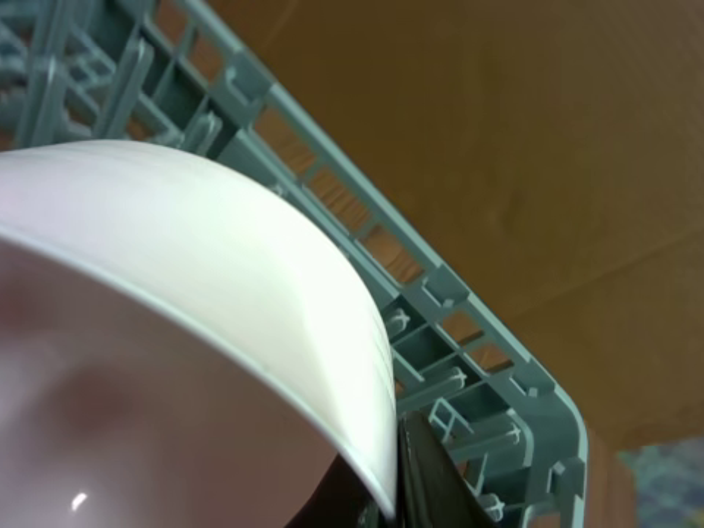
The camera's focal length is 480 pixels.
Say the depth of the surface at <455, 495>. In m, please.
Estimated at 0.06 m.

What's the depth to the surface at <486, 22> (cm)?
Approximately 38 cm.

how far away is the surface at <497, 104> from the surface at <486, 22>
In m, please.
That's roughly 0.07 m.

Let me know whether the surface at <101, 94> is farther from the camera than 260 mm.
yes

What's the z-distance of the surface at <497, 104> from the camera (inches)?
Looks like 16 in.

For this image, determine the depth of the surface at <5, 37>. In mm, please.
Around 304 mm.

